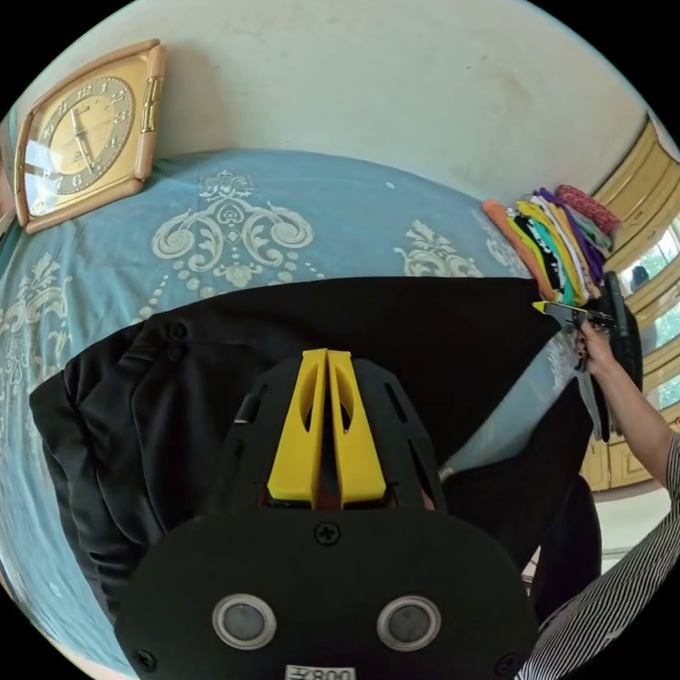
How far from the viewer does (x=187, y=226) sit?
0.288 metres

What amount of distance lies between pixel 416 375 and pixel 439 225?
0.432 m

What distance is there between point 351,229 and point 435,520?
42.0 cm

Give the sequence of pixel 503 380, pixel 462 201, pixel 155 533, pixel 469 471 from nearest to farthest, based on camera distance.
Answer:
pixel 155 533
pixel 469 471
pixel 503 380
pixel 462 201

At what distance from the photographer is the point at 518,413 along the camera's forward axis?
1.095 ft

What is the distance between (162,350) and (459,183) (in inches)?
40.64

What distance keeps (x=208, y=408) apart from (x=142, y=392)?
7.1 centimetres

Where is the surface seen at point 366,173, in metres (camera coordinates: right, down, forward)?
(0.075, -0.441, 0.516)

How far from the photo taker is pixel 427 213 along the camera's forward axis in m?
0.518

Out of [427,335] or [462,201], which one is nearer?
[427,335]

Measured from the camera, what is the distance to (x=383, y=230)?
415mm

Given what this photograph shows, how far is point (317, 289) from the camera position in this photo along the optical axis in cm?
28.1

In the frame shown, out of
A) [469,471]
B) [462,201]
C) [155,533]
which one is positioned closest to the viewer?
[155,533]

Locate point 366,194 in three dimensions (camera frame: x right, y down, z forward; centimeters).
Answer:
(6.1, -32.9, 46.0)

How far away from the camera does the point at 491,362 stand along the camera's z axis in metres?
0.342

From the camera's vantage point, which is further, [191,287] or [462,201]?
[462,201]

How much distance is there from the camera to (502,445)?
293 millimetres

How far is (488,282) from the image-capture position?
1.470ft

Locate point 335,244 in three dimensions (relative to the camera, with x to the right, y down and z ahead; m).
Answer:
(-0.007, -0.155, 0.356)

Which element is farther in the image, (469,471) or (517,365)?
(517,365)

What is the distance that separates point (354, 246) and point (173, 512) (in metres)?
0.425

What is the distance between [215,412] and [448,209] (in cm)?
75.3

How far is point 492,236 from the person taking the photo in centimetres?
63.8
